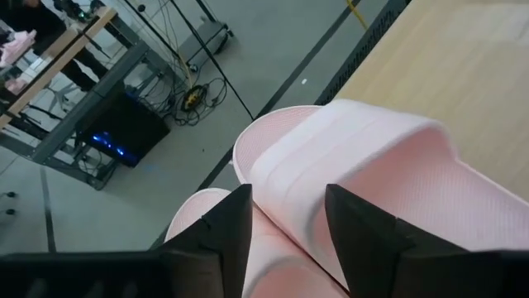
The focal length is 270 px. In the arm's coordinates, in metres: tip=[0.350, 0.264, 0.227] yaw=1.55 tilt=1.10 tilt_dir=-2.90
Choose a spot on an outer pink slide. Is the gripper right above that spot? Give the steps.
Outer pink slide: pixel (285, 276)
Spot straight below the gripper: (302, 211)
Gap right in the image ≈ -0.019 m
Gap up in the image ≈ -0.020 m
Image right, in the arm's axes = (cos(yaw), sin(yaw)) = (cos(1.55), sin(1.55)) = (0.021, 1.000)
Image up, in the arm's axes = (-sin(yaw), cos(yaw)) = (-1.000, 0.021)
Move = gap right × image right + gap up × image up = -0.019 × (0.021, 1.000) + (-0.020) × (-1.000, 0.021) = (0.020, -0.019) m
New position = tip + move = (0.350, 0.264) + (0.020, -0.019) = (0.370, 0.245) m
Distance to move = √(0.020² + (-0.019)²) = 0.028 m
Lined up (within 0.02 m)? 0.028 ≥ 0.02, so no
